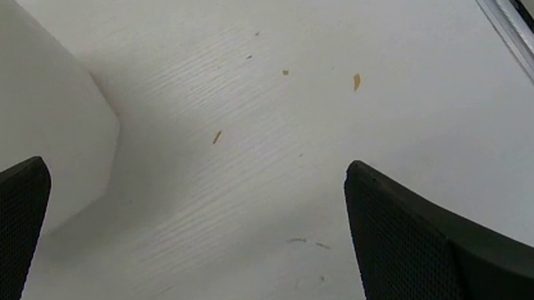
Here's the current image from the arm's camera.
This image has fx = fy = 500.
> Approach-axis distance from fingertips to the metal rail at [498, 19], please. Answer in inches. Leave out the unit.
10
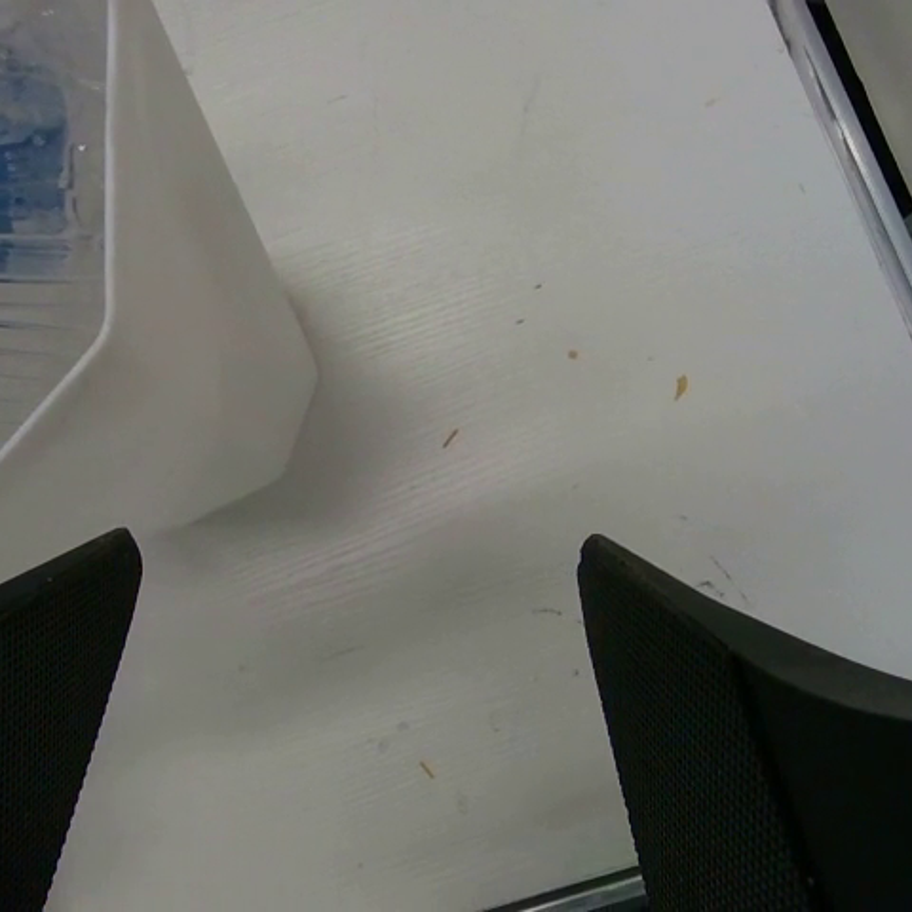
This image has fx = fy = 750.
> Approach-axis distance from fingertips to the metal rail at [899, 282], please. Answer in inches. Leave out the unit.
10
